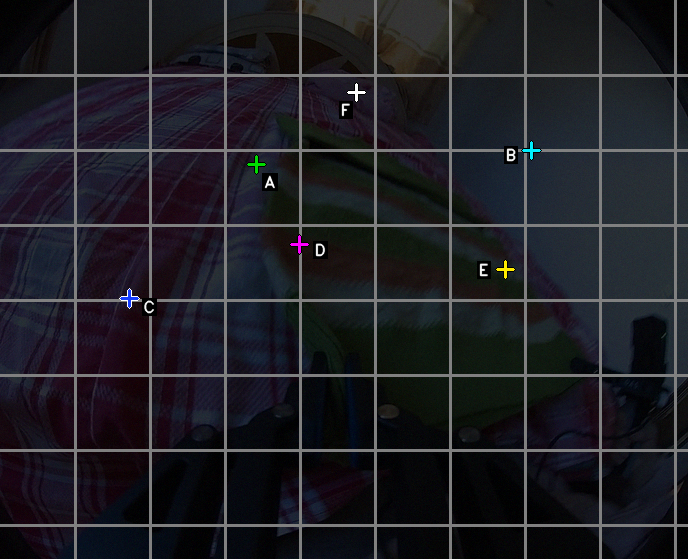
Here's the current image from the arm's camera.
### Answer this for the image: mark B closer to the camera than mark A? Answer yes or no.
No.

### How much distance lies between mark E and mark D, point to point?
They're about 33.8 centimetres apart.

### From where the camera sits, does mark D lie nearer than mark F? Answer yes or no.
Yes.

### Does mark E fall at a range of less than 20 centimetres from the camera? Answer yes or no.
No.

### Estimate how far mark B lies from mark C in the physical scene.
~216.5 centimetres

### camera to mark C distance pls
Estimated at 11.3 centimetres.

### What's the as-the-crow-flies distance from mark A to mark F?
About 138.3 centimetres, straight-line.

